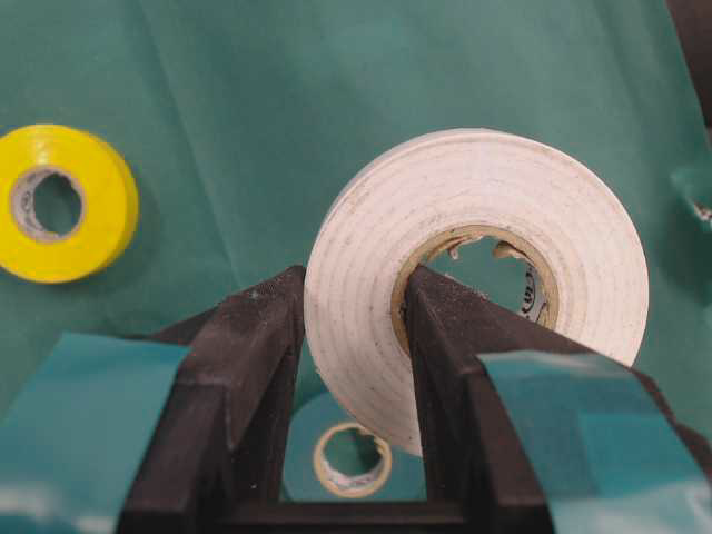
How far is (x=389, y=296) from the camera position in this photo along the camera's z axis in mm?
149

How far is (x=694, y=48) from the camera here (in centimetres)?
33.6

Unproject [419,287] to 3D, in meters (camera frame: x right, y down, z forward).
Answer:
(0.015, 0.005, 0.141)

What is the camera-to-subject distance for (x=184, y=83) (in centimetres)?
34.7

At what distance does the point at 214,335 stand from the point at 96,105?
27.4cm

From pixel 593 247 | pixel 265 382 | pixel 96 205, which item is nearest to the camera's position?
pixel 265 382

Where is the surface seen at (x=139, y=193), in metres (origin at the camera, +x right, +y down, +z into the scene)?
(-0.103, -0.034, 0.353)

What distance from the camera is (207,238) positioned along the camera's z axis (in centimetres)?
35.4

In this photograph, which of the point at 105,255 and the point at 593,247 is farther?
the point at 105,255

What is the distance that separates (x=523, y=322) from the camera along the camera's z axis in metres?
0.116

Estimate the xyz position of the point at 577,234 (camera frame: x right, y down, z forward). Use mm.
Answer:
(47, -6, 143)

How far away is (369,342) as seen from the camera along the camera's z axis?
0.152 meters

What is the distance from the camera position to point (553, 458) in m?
0.075

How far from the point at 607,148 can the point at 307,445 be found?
20.6 cm

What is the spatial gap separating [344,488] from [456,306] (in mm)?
245

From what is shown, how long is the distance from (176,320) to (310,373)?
0.240 feet

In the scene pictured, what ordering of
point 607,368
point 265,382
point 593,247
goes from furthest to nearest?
1. point 593,247
2. point 265,382
3. point 607,368

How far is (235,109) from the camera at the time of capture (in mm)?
348

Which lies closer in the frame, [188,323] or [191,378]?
[191,378]

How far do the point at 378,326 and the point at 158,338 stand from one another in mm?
56

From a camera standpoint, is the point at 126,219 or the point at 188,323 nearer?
the point at 188,323

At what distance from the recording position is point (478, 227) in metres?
0.144
